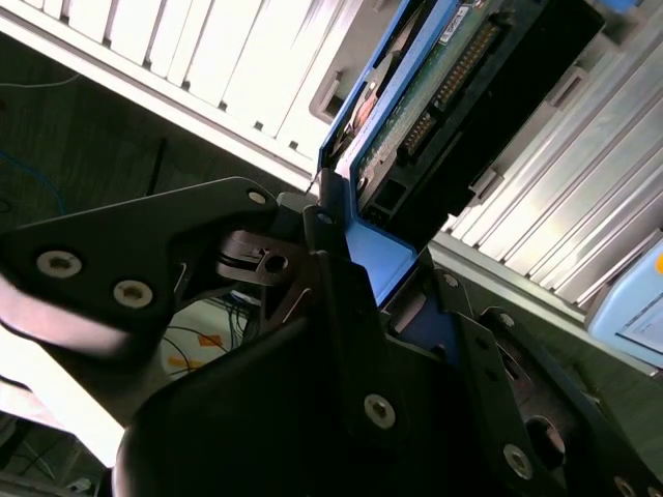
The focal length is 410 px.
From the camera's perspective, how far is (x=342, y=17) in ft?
1.188

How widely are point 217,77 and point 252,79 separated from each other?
0.034 m

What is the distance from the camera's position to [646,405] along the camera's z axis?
70.04 inches

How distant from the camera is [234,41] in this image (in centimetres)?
37.8

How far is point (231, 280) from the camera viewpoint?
10.9 centimetres

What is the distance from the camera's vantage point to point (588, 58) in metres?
0.360

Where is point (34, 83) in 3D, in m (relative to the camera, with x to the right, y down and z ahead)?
(-0.883, -0.487, 1.211)

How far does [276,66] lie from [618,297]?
0.440 metres

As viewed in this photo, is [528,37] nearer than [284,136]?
Yes

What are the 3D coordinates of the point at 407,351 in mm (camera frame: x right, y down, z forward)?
(17, 23, 91)

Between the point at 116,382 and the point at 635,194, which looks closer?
the point at 116,382

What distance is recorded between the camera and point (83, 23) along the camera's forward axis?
0.376m

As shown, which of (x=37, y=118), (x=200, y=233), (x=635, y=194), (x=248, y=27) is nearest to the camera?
(x=200, y=233)

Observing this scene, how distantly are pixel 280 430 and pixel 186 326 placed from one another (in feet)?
4.990

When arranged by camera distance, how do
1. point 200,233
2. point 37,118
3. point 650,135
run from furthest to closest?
point 37,118
point 650,135
point 200,233

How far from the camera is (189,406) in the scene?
5.9 cm

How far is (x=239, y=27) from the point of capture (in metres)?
0.371

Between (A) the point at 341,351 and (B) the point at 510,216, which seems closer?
(A) the point at 341,351

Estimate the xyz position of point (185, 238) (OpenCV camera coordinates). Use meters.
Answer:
(-0.031, -0.002, 0.088)

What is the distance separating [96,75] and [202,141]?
90.2 cm

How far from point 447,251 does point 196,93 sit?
32.1 centimetres

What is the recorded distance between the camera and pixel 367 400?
0.067 m

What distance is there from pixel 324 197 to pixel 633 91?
15.67 inches
